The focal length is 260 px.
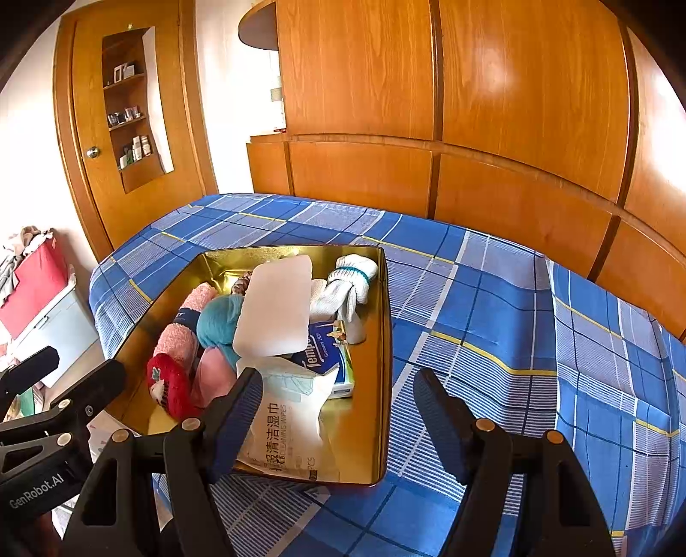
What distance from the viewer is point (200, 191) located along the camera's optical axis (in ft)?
5.207

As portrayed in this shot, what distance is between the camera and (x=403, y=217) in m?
0.484

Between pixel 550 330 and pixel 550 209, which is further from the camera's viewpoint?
pixel 550 209

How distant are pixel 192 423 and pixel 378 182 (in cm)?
55.9

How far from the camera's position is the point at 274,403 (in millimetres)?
179

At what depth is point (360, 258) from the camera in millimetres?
306

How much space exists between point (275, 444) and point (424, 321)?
0.665 feet

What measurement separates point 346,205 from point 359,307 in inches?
13.59

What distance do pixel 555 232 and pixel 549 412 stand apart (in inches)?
14.03

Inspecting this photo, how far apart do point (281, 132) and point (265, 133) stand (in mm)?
97

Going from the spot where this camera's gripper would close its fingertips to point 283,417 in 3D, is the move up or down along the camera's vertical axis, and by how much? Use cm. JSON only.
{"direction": "down", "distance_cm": 4.9}

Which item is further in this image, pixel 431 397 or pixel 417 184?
pixel 417 184

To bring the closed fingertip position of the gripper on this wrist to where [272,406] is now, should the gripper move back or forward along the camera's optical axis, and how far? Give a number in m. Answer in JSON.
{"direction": "forward", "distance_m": 0.049}

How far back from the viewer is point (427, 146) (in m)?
0.421

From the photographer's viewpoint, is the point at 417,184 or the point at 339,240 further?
the point at 417,184

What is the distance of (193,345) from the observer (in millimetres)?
249

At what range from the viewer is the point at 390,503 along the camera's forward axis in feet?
0.485

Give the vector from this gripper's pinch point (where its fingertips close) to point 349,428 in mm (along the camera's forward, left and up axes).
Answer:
(71, -9, -69)

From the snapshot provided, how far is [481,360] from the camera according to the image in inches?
9.36

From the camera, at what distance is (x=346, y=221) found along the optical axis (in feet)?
1.633

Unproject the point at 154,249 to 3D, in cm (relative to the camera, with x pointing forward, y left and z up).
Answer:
(49.7, 42.1, 11.6)

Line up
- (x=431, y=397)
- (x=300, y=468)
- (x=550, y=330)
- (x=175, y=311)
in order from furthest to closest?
(x=175, y=311), (x=550, y=330), (x=300, y=468), (x=431, y=397)

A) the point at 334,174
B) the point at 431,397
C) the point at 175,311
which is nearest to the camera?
the point at 431,397

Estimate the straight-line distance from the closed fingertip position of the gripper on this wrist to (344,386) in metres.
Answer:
0.084

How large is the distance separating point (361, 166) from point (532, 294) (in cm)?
42.5

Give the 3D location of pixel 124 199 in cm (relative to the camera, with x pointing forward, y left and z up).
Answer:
(112.3, 128.2, 61.0)

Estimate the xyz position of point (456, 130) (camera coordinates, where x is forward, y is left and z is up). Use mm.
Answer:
(365, -214, 303)
